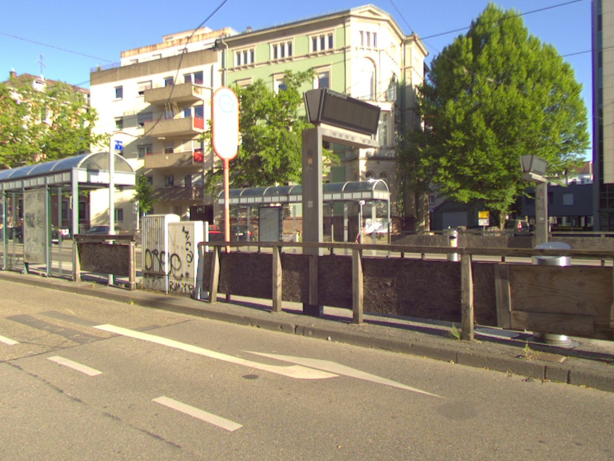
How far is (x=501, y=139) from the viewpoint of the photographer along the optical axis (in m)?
31.3

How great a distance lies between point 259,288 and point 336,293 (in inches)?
55.7

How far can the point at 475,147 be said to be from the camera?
30.7m

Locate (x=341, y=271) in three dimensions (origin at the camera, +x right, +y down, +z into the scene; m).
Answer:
(0.45, 0.53, 6.74)

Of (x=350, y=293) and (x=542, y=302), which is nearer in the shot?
(x=542, y=302)

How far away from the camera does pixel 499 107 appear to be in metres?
28.6

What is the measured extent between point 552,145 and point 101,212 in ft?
123

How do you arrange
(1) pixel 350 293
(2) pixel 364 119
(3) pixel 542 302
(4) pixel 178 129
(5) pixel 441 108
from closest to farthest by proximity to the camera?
(3) pixel 542 302
(1) pixel 350 293
(2) pixel 364 119
(5) pixel 441 108
(4) pixel 178 129

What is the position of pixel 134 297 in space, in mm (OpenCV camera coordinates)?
(-3155, 1182, 8979)

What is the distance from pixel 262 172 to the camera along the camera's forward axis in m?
32.9

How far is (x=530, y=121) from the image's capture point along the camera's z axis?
30.3 metres

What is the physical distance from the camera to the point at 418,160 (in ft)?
108

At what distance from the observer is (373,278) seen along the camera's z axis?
21.1ft

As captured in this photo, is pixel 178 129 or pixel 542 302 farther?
pixel 178 129

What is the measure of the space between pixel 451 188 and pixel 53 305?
26.1m

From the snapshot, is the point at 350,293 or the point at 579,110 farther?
the point at 579,110

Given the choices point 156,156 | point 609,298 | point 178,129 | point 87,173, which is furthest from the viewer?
point 156,156

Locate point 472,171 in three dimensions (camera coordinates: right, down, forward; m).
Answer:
(10.27, -3.57, 31.62)

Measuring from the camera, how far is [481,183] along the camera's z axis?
37091 millimetres

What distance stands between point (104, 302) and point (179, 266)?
5.49 feet

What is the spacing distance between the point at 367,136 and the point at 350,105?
0.81m

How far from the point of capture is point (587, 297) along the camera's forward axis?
5007 mm

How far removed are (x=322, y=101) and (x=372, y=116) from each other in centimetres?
136
